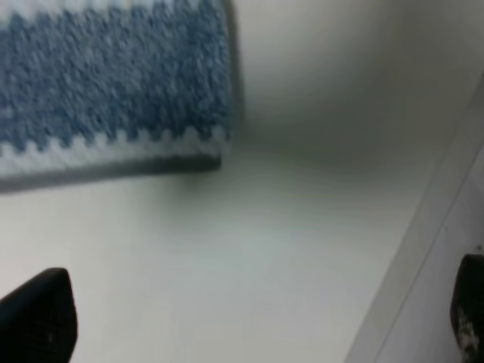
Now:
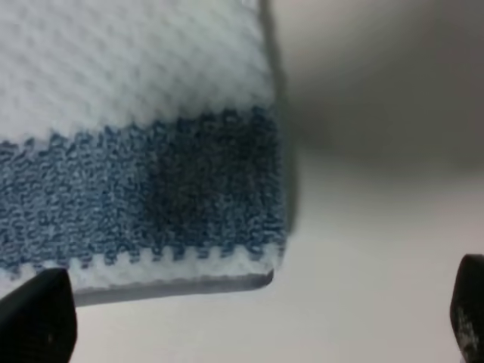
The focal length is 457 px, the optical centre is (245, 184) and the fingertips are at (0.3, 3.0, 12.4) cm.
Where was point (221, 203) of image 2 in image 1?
[172, 89]
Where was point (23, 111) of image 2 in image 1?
out of view
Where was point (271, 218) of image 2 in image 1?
[218, 101]
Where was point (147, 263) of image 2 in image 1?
[102, 146]
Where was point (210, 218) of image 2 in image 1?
[162, 103]
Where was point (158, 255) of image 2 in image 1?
[112, 138]
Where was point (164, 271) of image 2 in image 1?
[118, 152]
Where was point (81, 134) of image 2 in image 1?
[40, 15]
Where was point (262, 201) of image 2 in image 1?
[209, 85]
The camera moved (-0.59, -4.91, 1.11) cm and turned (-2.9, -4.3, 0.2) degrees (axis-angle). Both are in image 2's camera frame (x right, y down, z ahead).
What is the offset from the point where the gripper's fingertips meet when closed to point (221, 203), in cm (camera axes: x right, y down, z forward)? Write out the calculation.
In image 1: (172, 89)
Lens distortion: small
Corrected for the turn = (172, 89) rotated by (2.9, 4.3, -0.2) degrees = (206, 66)
Disparity in y = 66 - 203 = -137 px
Pixels from centre = 66 - 184 = -118 px
Depth = (focal length · move down - pixels from centre · move ahead) / disparity = (457 · (-4.91) - (-118) · 1.11) / (-137) = (-2243.87 - (-130.98)) / (-137) = -2112.89 / (-137) = 15.4 cm
Right of the camera = (x - centre x) · depth / focal length = (221 - 245) · 15.4 / 457 = -0.8 cm
Down from the camera = (y - centre y) · depth / focal length = (203 - 184) · 15.4 / 457 = 0.6 cm
Offset = (right, down, depth) - fingertips = (-0.8, 0.6, 15.4) - (0.3, 3.0, 12.4) = (-1.1, -2.4, 3.0) cm
Between the fingers? no
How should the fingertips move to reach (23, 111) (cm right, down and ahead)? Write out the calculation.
In image 1: out of view, so can't triangulate
Estimated depth ≈ 14.7 cm
Right of the camera = (x - centre x) · depth / focal length = (23 - 245) · 14.7 / 457 = -7.1 cm
Down from the camera = (y - centre y) · depth / focal length = (111 - 184) · 14.7 / 457 = -2.3 cm
Offset = (right, down, depth) - fingertips = (-7.1, -2.3, 14.7) - (0.3, 3.0, 12.4) = (-7.4, -5.3, 2.3) cm
Between the fingers? no
